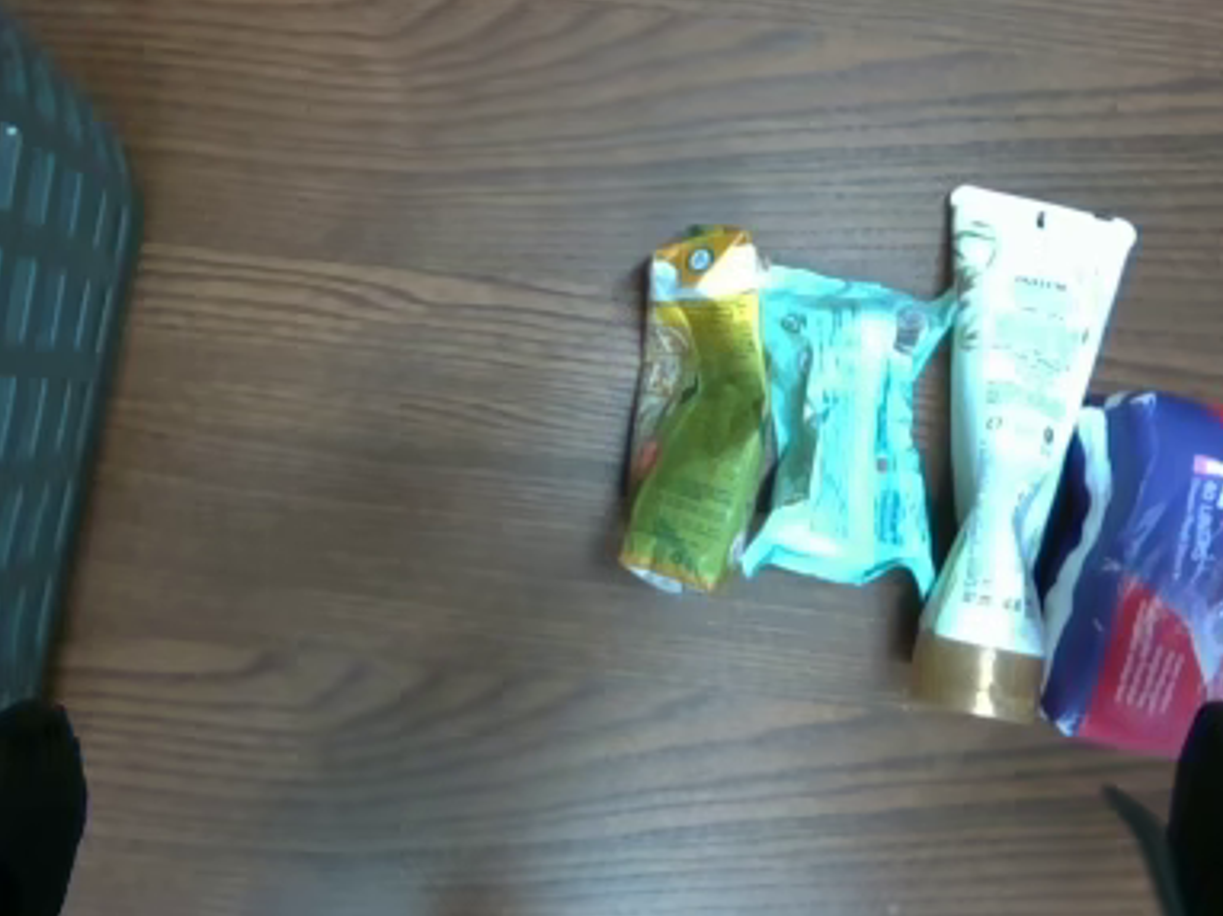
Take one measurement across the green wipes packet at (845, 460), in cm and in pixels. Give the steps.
Physical span ≈ 11.9 cm
Edges: (837, 581), (859, 284)
Span in the image = sqrt((859 - 837)^2 + (581 - 284)^2) = 298 px
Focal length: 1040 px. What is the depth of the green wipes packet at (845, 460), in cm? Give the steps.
Distance from the camera = focal length * physical span / span in the image = 1040 * 11.9 / 298 = 41.5 cm
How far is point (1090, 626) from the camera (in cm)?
38.5
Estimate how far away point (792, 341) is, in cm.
41.2
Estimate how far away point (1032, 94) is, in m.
0.448
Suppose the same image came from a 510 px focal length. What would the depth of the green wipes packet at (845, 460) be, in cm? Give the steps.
Distance from the camera = focal length * physical span / span in the image = 510 * 11.9 / 298 = 20.4 cm
